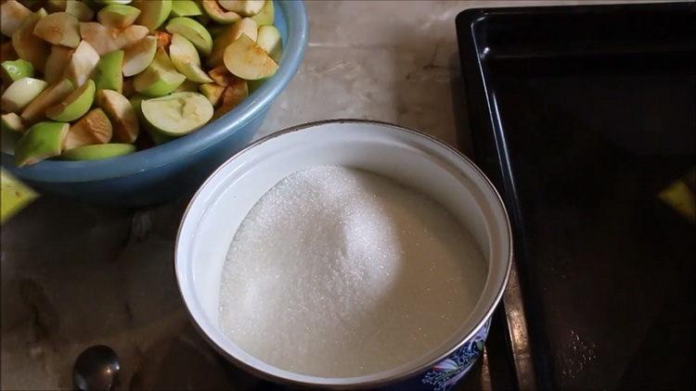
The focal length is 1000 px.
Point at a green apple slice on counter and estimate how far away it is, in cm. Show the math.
Pixel: (98, 151)
Endpoints: (62, 155), (135, 147)
Size in the image = sqrt((135 - 62)**2 + (155 - 147)**2) = 73 px
True size ~ 5.5 cm
Depth = focal length * true size / size in the image = 1000 * 5.5 / 73 = 75.3 cm
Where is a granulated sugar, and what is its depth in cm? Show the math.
Pixel: (347, 274)
Endpoints: (221, 285), (484, 263)
Size in the image = sqrt((484 - 221)**2 + (285 - 263)**2) = 264 px
True size ~ 19.5 cm
Depth = focal length * true size / size in the image = 1000 * 19.5 / 264 = 73.9 cm
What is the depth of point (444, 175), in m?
0.759
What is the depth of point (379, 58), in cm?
99.9
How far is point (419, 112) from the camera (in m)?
0.953
